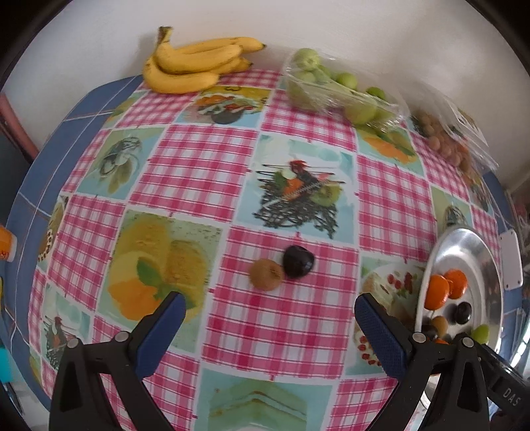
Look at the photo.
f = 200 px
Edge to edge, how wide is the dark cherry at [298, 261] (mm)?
24
